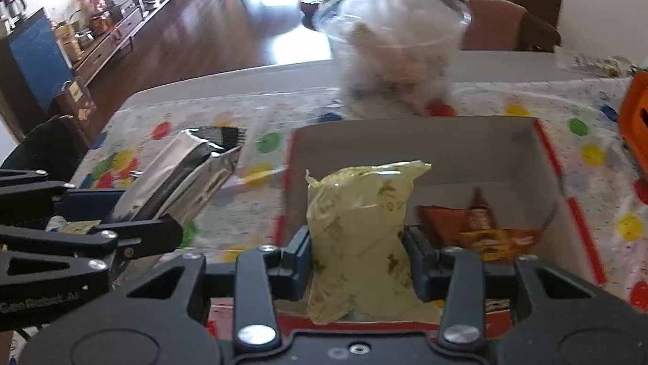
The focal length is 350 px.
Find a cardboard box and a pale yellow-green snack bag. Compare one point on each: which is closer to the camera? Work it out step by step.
Cardboard box: pixel (504, 156), depth ≈ 41.1 cm
Pale yellow-green snack bag: pixel (356, 207), depth ≈ 12.6 cm
Comparison: 12.6 < 41.1
Closer to the camera: pale yellow-green snack bag
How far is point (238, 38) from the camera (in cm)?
264.9
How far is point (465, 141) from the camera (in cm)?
39.7
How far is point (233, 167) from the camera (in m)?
0.19
